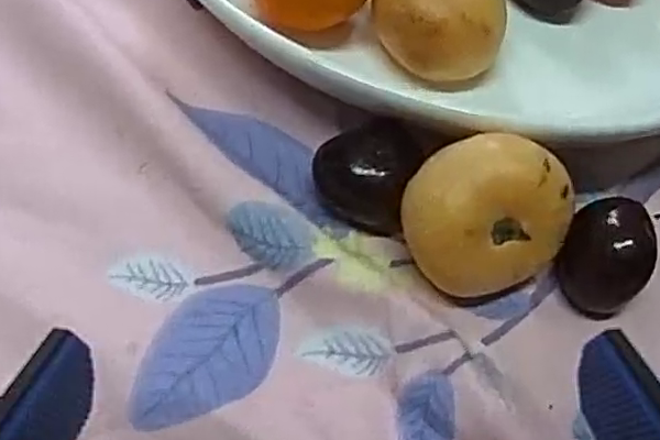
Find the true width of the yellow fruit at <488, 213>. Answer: 1.8 inches
